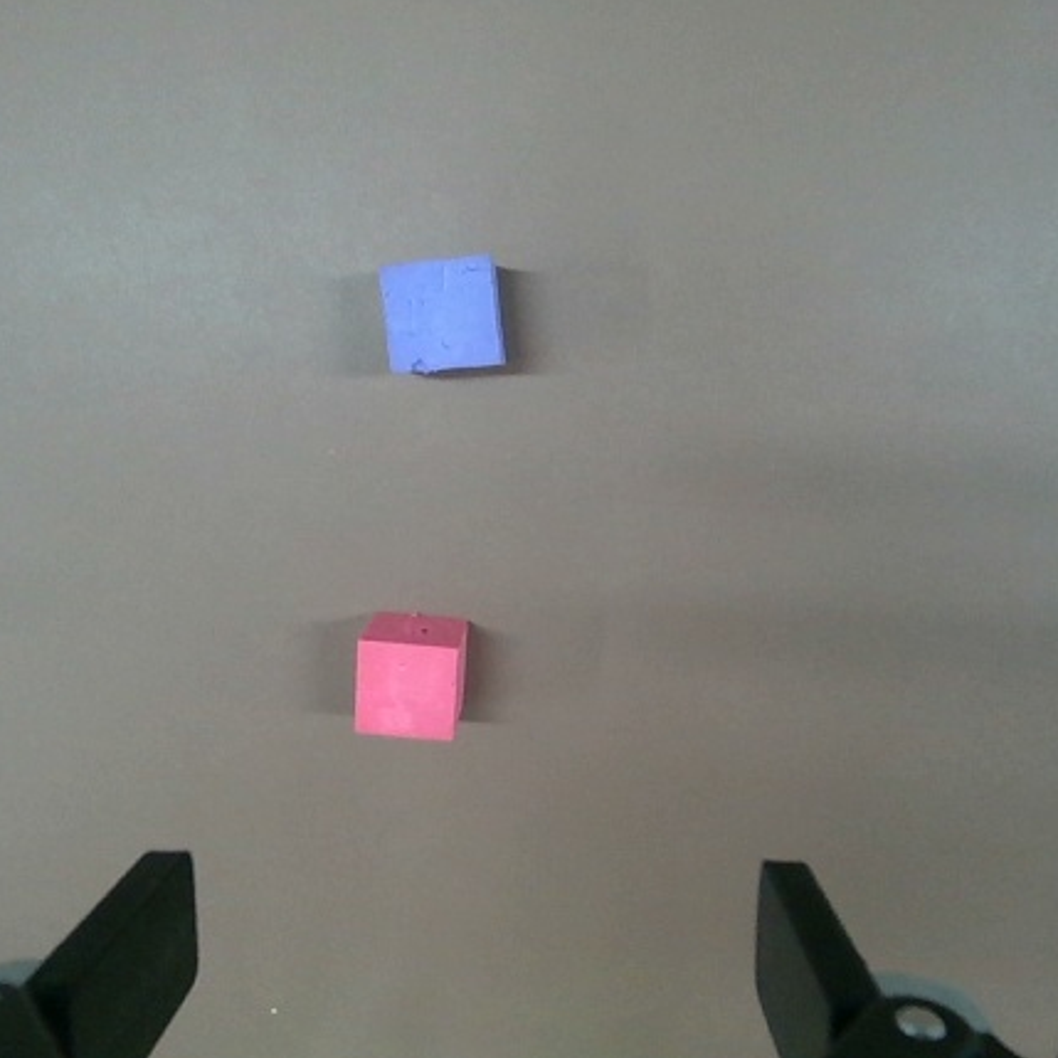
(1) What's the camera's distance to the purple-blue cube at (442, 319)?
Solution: 52.4 centimeters
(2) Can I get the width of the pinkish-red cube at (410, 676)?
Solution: 6.6 centimeters
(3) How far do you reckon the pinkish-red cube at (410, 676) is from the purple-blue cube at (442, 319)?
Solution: 20.7 centimeters
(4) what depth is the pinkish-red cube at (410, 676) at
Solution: 56.7 centimeters
